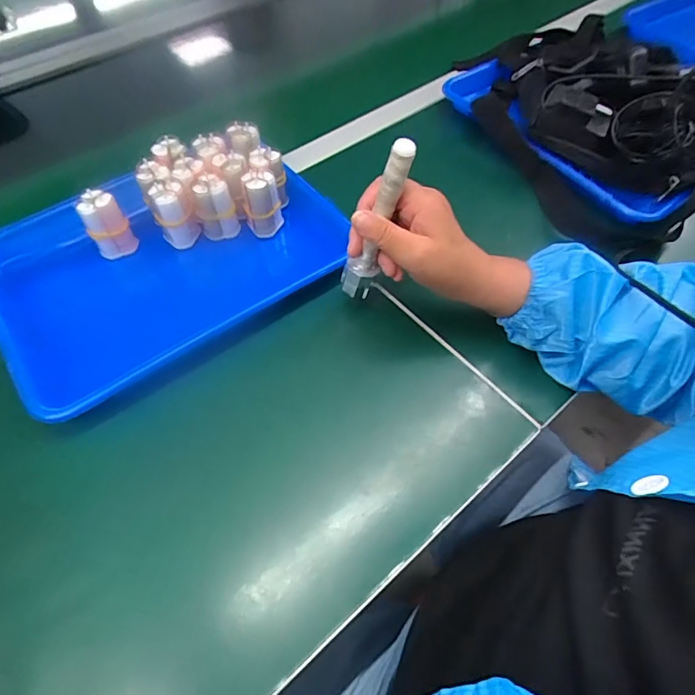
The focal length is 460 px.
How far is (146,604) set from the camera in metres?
0.450

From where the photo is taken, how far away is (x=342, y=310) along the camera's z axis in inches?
17.91

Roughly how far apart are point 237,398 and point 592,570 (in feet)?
1.142

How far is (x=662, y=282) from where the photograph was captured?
1.246 feet

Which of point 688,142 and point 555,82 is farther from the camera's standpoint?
point 555,82

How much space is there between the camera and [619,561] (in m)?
0.243

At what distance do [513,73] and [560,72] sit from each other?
83mm

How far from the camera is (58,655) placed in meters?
0.377

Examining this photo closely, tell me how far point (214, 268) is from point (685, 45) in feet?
2.902

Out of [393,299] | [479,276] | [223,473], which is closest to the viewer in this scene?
[479,276]

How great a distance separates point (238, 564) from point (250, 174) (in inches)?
16.72

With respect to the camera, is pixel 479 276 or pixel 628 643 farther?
pixel 479 276

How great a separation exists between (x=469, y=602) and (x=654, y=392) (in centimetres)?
23.0

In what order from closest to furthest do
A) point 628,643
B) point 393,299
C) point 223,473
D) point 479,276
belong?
point 628,643 < point 479,276 < point 393,299 < point 223,473

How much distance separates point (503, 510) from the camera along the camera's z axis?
1.641 ft

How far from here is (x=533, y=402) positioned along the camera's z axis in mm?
404

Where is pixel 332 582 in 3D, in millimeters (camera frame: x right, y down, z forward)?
(-18, 279, 545)

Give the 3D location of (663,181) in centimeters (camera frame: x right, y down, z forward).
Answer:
(36.0, -18.9, 52.4)

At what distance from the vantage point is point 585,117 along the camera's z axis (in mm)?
527

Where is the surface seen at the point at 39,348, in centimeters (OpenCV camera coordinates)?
(-27.7, 0.1, 41.3)

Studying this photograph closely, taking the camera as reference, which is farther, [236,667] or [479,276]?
[236,667]

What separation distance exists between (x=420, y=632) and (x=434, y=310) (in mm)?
284

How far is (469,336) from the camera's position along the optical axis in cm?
44.9
